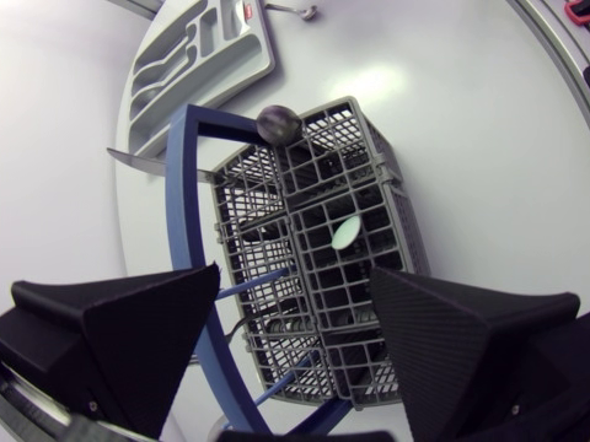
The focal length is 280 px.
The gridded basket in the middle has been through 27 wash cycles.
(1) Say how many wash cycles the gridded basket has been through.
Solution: The gridded basket has been through 27 wash cycles.
(2) How far back from the blue handle at (178,184) is the spot at (467,162) along the optical axis? I need it in cm. Return JSON.
Solution: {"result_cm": 11.4}
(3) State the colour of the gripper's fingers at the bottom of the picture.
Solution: The gripper's fingers are black.
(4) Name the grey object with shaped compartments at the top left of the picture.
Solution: A cutlery tray
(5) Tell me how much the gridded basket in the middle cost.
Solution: Can't tell from the photo
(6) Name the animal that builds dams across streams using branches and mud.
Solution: The beaver
